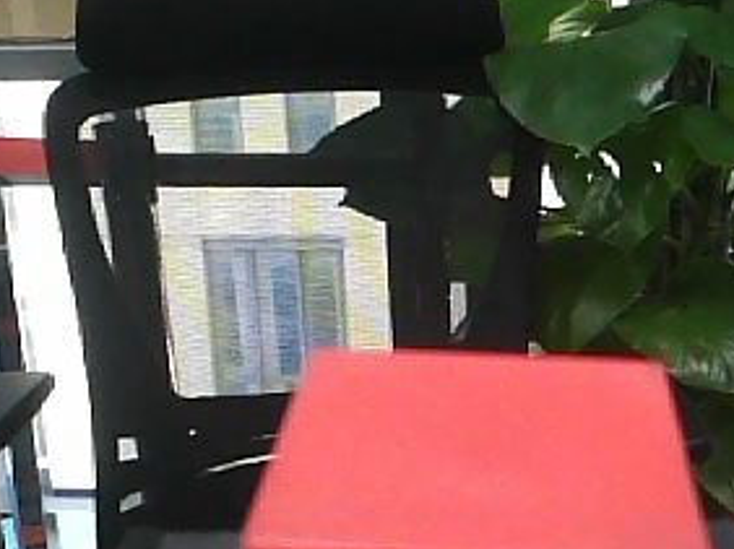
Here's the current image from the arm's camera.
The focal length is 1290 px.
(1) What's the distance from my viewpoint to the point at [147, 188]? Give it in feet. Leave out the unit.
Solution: 4.4
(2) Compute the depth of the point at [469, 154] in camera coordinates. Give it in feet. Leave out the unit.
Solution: 4.2
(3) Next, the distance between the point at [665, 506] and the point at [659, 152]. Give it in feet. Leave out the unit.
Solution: 4.0
